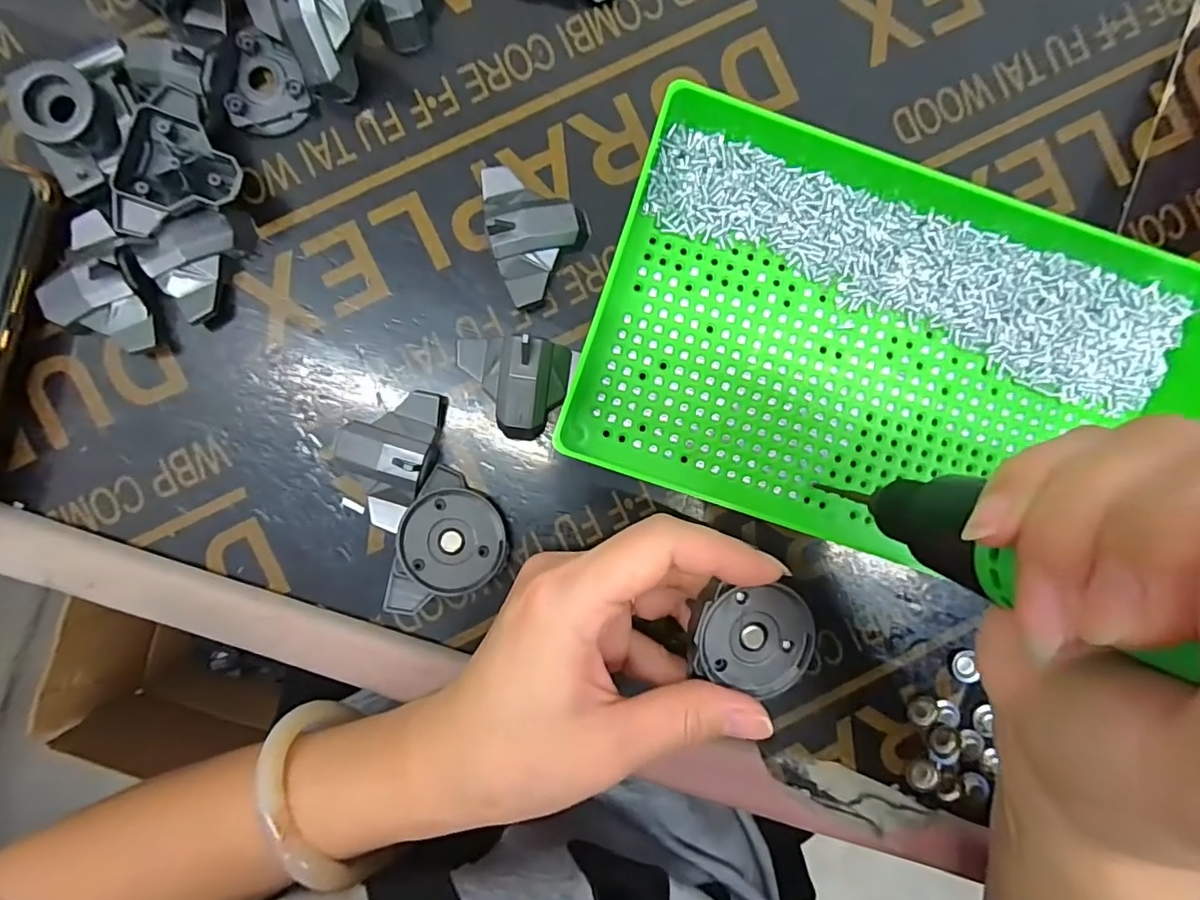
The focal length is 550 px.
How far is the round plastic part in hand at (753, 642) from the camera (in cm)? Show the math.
Opposite edges: (690, 642), (815, 642)
Real size ≈ 4.5 cm
Size in the image = 815 - 690 = 125 px
Depth = focal length * real size / size in the image = 550 * 4.5 / 125 = 19.8 cm
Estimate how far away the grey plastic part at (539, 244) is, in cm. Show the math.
Opposite edges: (517, 178), (517, 309)
Real size ≈ 5.6 cm
Size in the image = 309 - 178 = 131 px
Depth = focal length * real size / size in the image = 550 * 5.6 / 131 = 23.5 cm
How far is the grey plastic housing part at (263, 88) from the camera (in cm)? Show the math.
Opposite edges: (255, 26), (255, 135)
Real size ≈ 4.6 cm
Size in the image = 135 - 26 = 109 px
Depth = focal length * real size / size in the image = 550 * 4.6 / 109 = 23.2 cm
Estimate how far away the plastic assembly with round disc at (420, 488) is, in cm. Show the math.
Opposite edges: (408, 393), (482, 586)
Real size ≈ 8.5 cm
Size in the image = sqrt((482 - 408)^2 + (586 - 393)^2) = 207 px
Depth = focal length * real size / size in the image = 550 * 8.5 / 207 = 22.6 cm
